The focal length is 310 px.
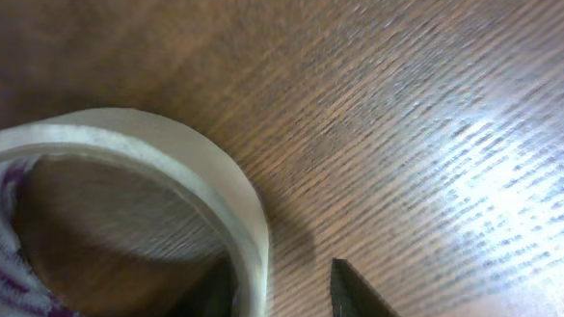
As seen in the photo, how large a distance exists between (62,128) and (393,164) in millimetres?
90

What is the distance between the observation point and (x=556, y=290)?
0.364ft

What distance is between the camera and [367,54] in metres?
0.09

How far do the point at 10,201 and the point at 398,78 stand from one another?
0.12m

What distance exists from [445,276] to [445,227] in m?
0.02

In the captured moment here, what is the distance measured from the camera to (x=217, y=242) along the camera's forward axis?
103 millimetres

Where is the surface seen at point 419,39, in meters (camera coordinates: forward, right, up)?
(0.085, 0.038, 0.032)

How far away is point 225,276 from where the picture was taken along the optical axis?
83mm

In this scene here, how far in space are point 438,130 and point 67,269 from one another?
130 mm

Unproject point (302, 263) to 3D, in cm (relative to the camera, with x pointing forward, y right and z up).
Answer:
(10.7, 0.7, -3.6)

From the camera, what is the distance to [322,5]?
8.2 cm

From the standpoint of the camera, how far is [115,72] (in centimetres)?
8.7

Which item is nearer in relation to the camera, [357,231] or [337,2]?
[337,2]

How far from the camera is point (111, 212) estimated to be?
0.10 m

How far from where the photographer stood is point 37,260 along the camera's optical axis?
10.5 cm

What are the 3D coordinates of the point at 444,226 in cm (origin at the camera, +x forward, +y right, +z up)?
(10.3, 5.4, -2.3)

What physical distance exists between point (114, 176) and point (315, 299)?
0.260 ft

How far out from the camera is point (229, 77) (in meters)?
0.09

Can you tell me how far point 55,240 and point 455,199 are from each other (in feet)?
0.43

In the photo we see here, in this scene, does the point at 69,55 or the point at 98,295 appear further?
the point at 98,295
